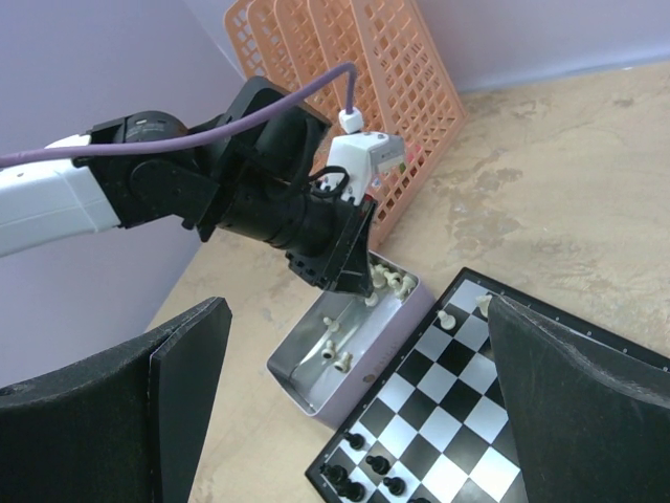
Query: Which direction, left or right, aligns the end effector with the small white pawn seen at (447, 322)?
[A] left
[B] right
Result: B
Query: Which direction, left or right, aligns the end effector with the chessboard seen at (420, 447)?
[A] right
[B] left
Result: A
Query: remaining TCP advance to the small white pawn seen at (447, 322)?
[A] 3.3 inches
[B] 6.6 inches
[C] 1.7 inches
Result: B
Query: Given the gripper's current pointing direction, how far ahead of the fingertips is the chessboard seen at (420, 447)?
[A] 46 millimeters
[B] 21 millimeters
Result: A
